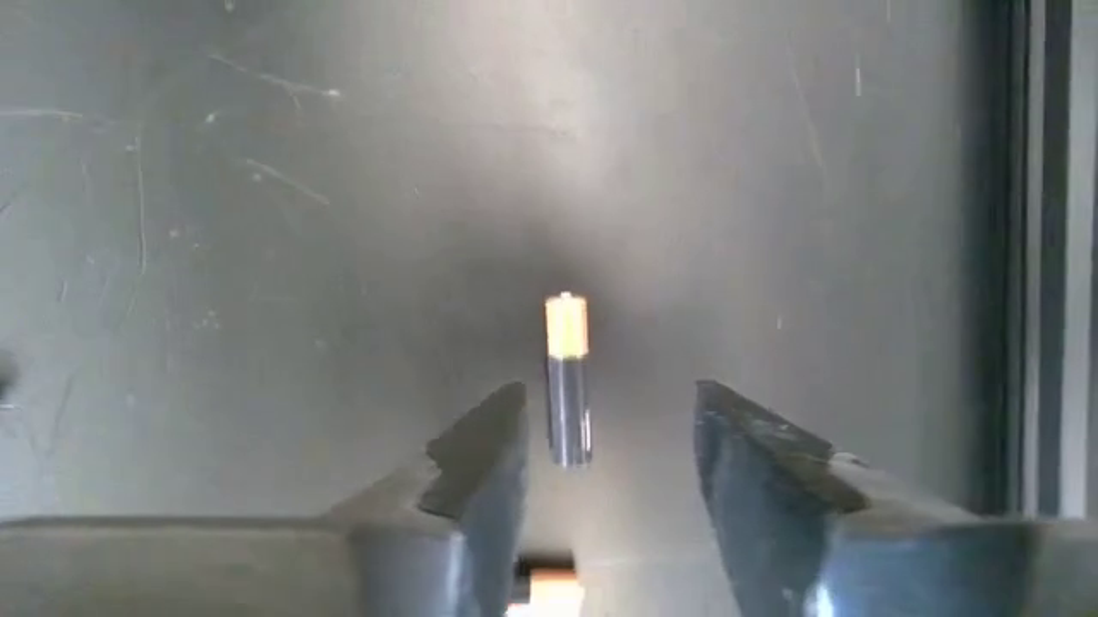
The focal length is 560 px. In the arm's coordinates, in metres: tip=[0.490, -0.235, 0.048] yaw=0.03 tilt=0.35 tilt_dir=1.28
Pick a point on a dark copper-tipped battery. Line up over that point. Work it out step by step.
Dark copper-tipped battery: pixel (570, 381)
Spot straight below the gripper: (578, 375)
Gap right in the picture ≈ -0.002 m
Gap up in the picture ≈ -0.002 m
Picture right, in the arm's axes = (cos(yaw), sin(yaw)) = (cos(0.03), sin(0.03)) = (1.000, 0.030)
Picture up, in the arm's axes = (-sin(yaw), cos(yaw)) = (-0.030, 1.000)
Move = gap right * picture right + gap up * picture up = -0.002 * (1.000, 0.030) + (-0.002) * (-0.030, 1.000) = (-0.002, -0.002) m
Target = tip + move = (0.490, -0.235) + (-0.002, -0.002) = (0.488, -0.237) m
Distance to move = sqrt((-0.002)^2 + (-0.002)^2) = 0.003 m
Already lined up (within 0.02 m)? 0.003 < 0.02, so yes
